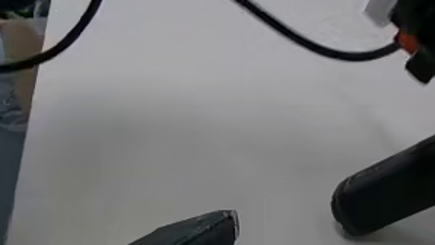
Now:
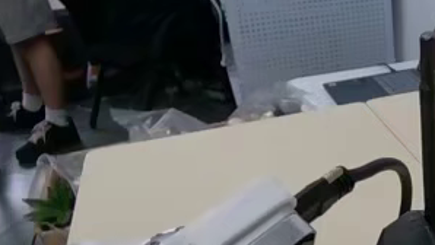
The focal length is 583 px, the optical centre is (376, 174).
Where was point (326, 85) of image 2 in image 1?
out of view
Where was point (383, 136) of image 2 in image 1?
out of view
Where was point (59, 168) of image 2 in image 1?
out of view
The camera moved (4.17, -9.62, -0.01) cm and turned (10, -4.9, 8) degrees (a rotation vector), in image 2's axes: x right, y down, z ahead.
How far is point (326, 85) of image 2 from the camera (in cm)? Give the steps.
Same point in image 1: out of view, so can't triangulate
Depth ≈ 136.8 cm
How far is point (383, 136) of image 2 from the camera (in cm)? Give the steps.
Same point in image 1: out of view, so can't triangulate
Depth ≈ 74.3 cm
